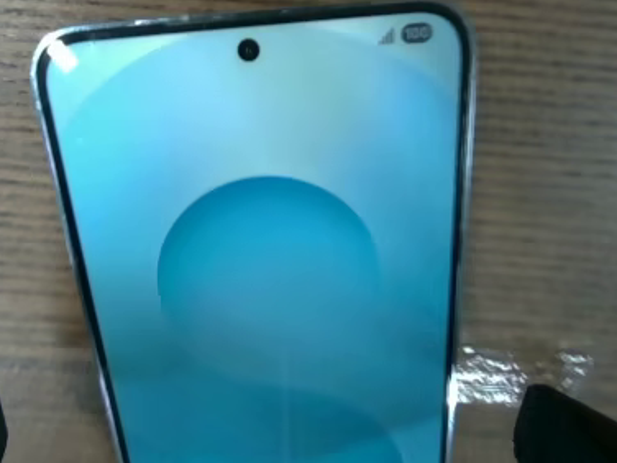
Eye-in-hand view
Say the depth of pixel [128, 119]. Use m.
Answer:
About 0.084 m.
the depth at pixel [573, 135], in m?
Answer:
About 0.102 m.
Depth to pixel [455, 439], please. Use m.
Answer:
About 0.126 m.
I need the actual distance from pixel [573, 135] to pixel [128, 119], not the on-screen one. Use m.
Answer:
About 0.080 m.
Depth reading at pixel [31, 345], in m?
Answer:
About 0.108 m.
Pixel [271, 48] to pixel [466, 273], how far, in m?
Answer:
About 0.060 m.
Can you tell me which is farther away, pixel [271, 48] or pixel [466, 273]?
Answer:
Pixel [466, 273].
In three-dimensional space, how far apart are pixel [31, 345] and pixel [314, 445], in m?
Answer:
About 0.063 m.
